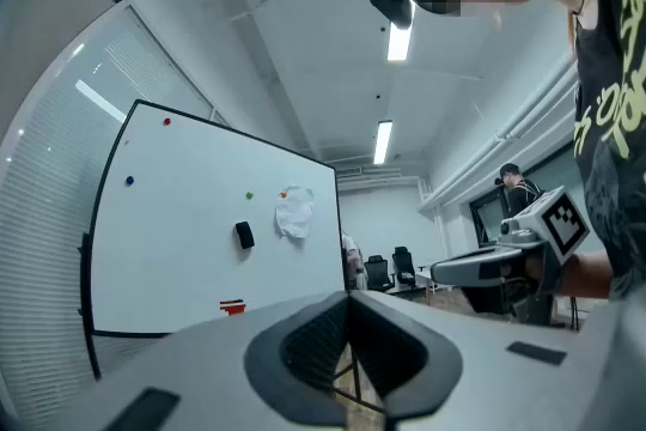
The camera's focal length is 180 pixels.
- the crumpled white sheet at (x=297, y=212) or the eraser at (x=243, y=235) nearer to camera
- The eraser is closer.
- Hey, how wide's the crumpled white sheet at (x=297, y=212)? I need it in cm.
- It measures about 18.2 cm.
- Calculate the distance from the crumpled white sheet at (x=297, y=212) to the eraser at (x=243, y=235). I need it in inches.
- Roughly 11.8 in.
